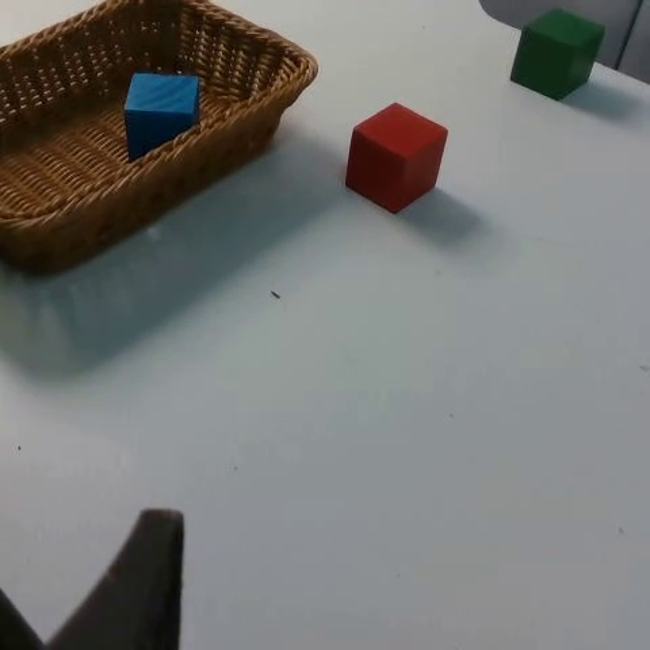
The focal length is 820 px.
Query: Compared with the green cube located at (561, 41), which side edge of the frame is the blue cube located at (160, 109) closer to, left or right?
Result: left
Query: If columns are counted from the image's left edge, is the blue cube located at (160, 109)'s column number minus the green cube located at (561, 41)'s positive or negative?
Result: negative
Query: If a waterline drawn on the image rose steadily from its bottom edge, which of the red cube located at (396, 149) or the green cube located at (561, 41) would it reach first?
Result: the red cube
